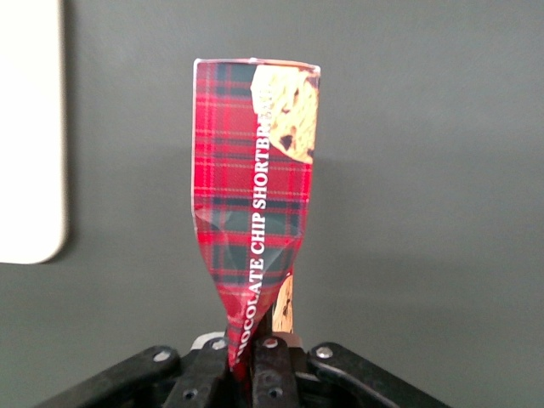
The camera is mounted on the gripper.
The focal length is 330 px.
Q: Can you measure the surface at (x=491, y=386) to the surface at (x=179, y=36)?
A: It's about 43 cm.
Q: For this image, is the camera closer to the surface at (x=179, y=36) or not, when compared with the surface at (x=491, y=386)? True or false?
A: true
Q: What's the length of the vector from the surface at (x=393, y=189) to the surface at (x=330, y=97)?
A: Roughly 10 cm.
